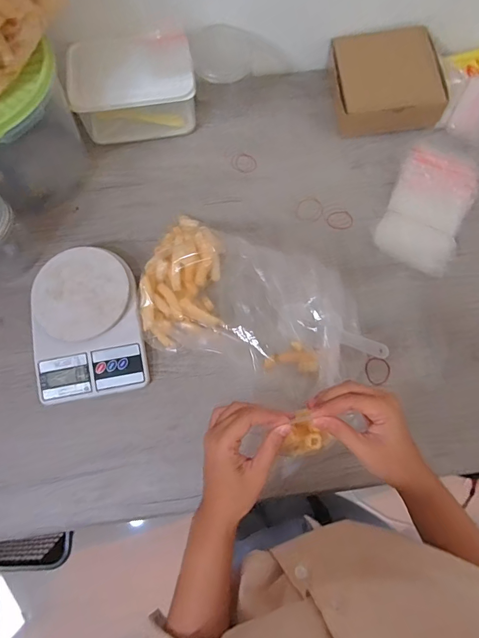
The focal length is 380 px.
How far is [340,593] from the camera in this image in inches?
11.06

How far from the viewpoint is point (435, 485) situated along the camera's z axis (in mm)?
342

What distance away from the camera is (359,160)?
2.059 feet

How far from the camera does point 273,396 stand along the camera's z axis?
0.520m

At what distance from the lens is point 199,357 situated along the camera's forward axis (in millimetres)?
542

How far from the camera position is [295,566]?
1.125 ft

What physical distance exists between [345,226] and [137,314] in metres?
0.345

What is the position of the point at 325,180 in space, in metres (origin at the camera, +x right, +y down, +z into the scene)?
(0.140, -0.229, 0.618)

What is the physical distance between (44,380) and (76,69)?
1.524 feet

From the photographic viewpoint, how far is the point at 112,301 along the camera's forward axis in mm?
520

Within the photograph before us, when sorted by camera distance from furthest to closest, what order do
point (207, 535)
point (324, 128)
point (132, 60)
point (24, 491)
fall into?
point (324, 128)
point (132, 60)
point (24, 491)
point (207, 535)

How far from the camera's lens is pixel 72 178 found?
0.604m

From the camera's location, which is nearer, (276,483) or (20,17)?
(20,17)

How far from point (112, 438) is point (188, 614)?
254 millimetres

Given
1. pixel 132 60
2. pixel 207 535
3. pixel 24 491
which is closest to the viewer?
pixel 207 535

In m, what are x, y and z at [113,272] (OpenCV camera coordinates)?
(-0.178, -0.066, 0.523)

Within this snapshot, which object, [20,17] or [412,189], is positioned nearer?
[20,17]

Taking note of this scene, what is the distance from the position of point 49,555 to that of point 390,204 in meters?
1.104

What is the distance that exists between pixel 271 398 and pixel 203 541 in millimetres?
209

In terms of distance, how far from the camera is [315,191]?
2.010ft

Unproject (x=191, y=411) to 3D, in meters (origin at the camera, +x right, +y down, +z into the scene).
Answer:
(-0.069, 0.131, 0.540)

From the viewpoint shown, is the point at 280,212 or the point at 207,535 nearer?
the point at 207,535

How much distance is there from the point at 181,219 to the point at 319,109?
0.309 m
